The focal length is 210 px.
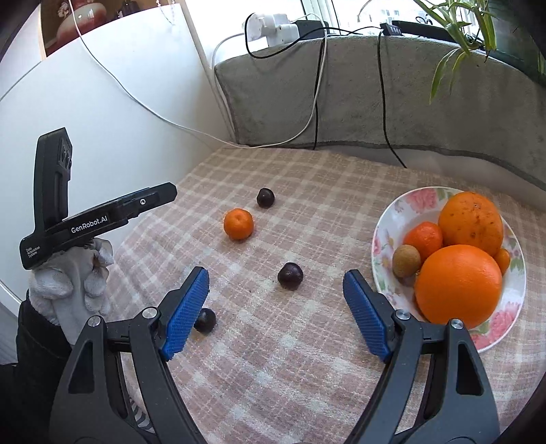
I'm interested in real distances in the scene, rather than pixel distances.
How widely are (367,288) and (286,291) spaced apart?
0.370ft

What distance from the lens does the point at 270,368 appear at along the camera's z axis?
14.0cm

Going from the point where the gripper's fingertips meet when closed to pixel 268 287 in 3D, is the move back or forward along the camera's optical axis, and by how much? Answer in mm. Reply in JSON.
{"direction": "forward", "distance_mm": 70}

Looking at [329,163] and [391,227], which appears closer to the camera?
[391,227]

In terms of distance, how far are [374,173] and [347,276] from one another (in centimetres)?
22.3

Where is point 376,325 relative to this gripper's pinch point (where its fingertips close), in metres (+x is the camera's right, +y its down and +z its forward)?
(0.039, 0.007, -0.062)

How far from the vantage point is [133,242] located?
0.310 metres

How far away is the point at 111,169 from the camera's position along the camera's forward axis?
286 millimetres

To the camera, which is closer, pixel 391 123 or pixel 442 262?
pixel 442 262

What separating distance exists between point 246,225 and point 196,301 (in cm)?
15.5

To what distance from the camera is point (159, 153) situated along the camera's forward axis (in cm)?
35.9

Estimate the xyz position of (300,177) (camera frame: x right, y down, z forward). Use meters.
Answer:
(0.039, -0.057, 0.313)

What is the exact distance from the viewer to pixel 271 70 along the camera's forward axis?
0.989ft

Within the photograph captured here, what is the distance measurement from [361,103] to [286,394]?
364mm

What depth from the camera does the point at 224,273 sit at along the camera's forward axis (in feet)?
0.738

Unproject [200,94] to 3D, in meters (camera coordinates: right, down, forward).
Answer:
(-0.164, -0.269, 0.389)

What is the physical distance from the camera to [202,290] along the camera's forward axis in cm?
10.4

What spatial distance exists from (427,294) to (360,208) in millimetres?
145

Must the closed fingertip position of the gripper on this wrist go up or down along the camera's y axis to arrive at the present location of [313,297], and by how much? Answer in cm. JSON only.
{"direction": "down", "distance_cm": 3.9}

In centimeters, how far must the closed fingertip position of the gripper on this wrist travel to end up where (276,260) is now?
9.3

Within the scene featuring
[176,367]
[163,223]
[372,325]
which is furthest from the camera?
[163,223]

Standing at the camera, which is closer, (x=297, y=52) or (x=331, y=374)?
(x=331, y=374)

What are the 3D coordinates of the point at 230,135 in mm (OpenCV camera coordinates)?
(-108, -198, 482)

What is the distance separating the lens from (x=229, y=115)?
1.441ft

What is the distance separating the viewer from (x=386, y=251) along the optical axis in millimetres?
164

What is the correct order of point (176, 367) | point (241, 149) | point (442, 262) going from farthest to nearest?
1. point (241, 149)
2. point (176, 367)
3. point (442, 262)

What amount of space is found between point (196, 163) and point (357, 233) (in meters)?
0.369
